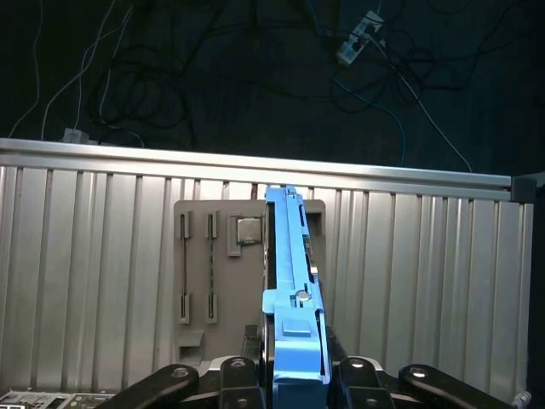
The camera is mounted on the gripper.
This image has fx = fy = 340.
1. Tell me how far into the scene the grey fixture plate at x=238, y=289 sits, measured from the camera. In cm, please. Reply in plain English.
Relative to the camera, the grey fixture plate at x=238, y=289 sits at a depth of 45.7 centimeters.
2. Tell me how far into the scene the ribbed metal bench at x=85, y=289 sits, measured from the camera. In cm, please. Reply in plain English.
Relative to the camera, the ribbed metal bench at x=85, y=289 sits at a depth of 45.3 centimeters.
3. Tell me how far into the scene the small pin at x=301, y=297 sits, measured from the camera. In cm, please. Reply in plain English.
Relative to the camera, the small pin at x=301, y=297 sits at a depth of 13.4 centimeters.
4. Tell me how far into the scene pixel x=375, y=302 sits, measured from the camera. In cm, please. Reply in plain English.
Relative to the camera, pixel x=375, y=302 sits at a depth of 47.8 centimeters.
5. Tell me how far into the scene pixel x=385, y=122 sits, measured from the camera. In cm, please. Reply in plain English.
Relative to the camera, pixel x=385, y=122 sits at a depth of 133.4 centimeters.
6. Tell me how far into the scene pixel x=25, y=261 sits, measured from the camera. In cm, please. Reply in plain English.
Relative to the camera, pixel x=25, y=261 sits at a depth of 44.8 centimeters.
